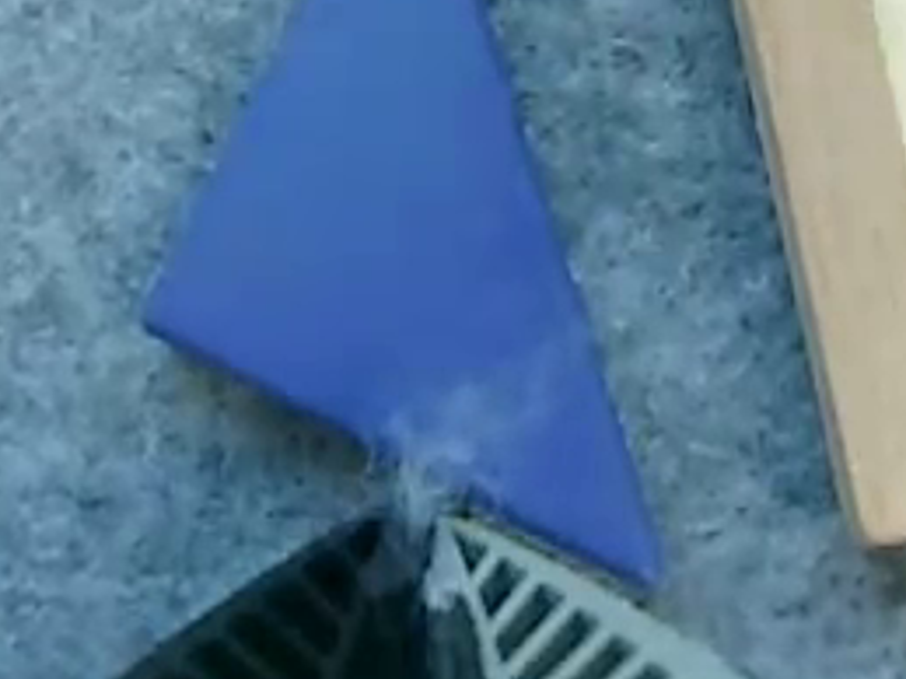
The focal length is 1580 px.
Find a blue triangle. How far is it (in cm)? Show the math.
Location: (365, 260)
Edge pixels: (149, 321), (542, 194)
Size in the image = √((542 − 149)² + (321 − 194)²) = 413 px
Physical size ≈ 3.2 cm
Depth = focal length × physical size ÷ size in the image = 1580 × 3.2 ÷ 413 = 12.2 cm
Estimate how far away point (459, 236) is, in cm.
12.1
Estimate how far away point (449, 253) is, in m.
0.121
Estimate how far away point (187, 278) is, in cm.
12.2
